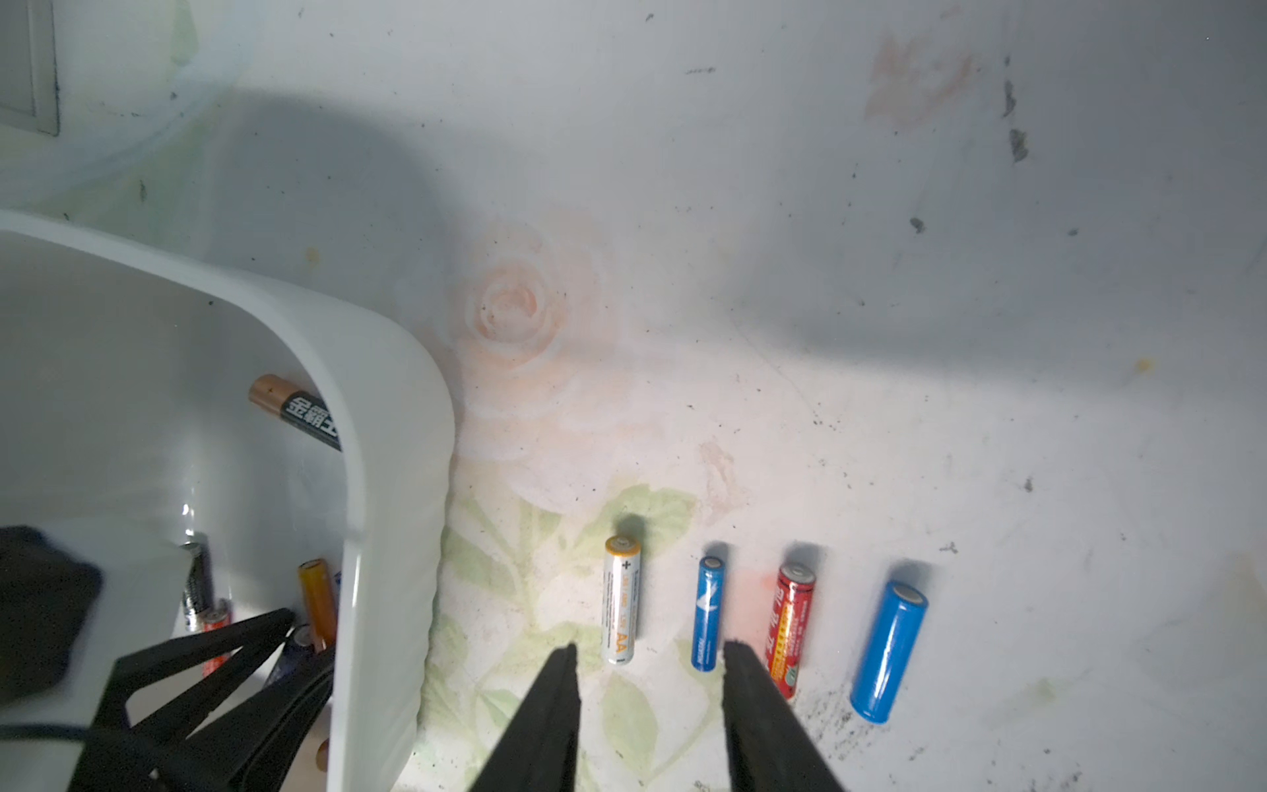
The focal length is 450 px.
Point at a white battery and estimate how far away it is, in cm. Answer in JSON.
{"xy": [622, 573], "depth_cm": 17.4}
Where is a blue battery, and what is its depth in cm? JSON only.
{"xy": [904, 606], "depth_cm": 15.9}
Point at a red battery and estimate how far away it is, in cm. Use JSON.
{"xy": [794, 595], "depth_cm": 16.4}
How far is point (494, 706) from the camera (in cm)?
7.3
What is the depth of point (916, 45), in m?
0.136
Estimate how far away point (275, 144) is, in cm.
18.0
